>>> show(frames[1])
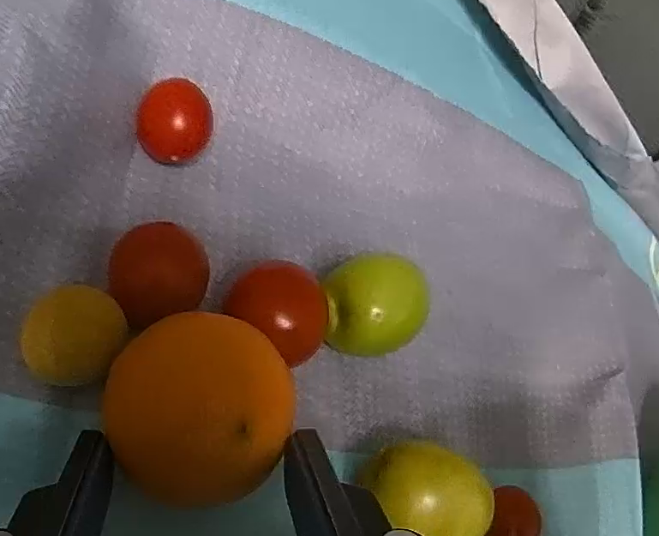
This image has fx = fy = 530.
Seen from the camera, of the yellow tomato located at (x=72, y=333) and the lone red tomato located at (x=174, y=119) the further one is the lone red tomato.
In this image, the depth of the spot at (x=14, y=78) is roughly 4.6 inches.
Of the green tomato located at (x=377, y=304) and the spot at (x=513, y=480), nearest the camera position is the green tomato located at (x=377, y=304).
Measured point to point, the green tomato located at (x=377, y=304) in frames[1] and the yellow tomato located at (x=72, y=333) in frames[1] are 3.5 inches apart.
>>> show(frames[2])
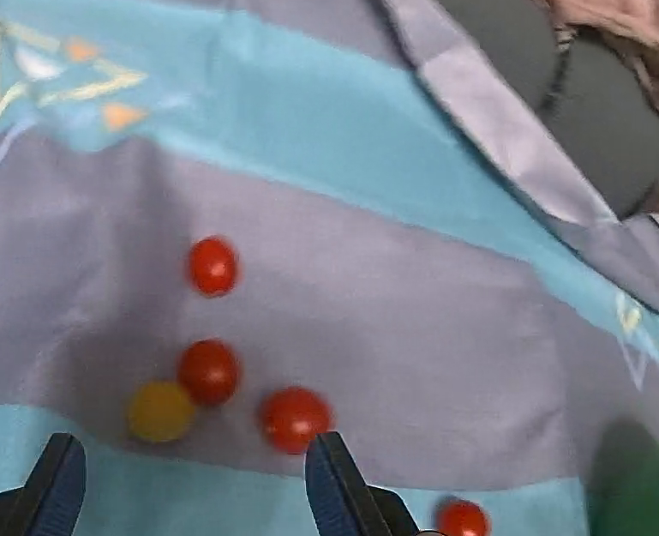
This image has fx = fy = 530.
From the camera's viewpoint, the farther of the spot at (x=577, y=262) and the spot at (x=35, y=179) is the spot at (x=577, y=262).
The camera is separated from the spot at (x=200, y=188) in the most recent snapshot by 11.0 inches.
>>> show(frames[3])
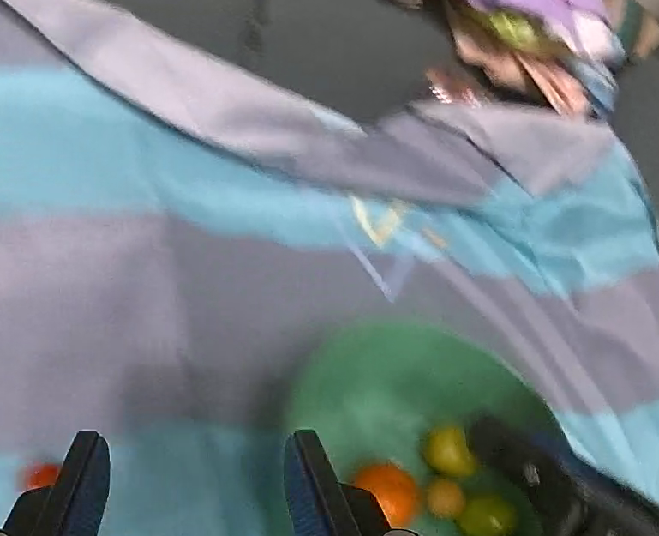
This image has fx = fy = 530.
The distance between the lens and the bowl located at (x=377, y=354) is 12.8 inches.
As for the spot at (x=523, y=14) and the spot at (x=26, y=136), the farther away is the spot at (x=523, y=14).
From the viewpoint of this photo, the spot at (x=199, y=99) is 19.6 inches away.
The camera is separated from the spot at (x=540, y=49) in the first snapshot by 16.2 inches.
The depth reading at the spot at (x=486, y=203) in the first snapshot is 10.0 inches.
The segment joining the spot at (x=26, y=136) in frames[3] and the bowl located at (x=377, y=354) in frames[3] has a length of 14.2 inches.
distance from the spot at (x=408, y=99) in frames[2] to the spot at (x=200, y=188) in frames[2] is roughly 11.5 inches
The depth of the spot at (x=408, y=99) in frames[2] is 19.6 inches.
